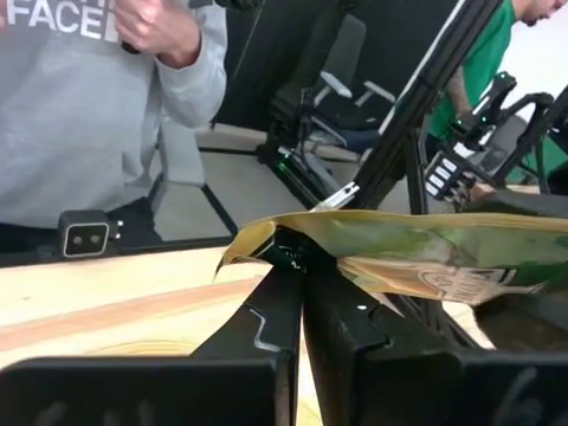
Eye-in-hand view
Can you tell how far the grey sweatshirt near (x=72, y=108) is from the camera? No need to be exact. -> 52 cm
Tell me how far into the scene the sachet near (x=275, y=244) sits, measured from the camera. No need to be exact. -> 10 cm
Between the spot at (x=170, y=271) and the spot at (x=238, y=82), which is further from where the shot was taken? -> The spot at (x=238, y=82)
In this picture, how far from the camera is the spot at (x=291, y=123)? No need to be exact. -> 82 cm
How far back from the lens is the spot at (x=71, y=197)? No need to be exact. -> 61 cm
